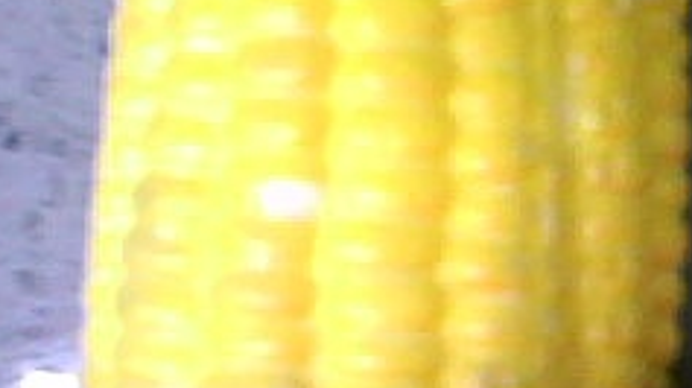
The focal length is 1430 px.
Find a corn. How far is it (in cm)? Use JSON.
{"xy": [392, 220], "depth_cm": 9.2}
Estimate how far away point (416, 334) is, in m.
0.091
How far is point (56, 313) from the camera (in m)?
0.160
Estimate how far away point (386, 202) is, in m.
0.092
